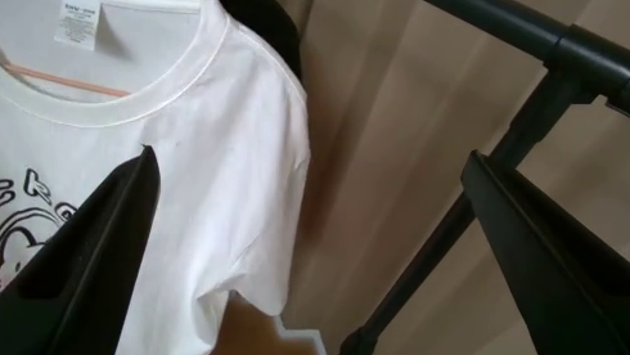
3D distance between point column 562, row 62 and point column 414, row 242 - 27.0 inches.
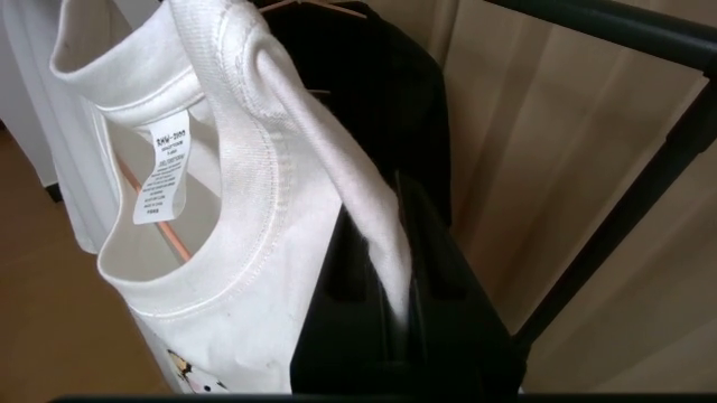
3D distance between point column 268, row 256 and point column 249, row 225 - 0.6 inches.
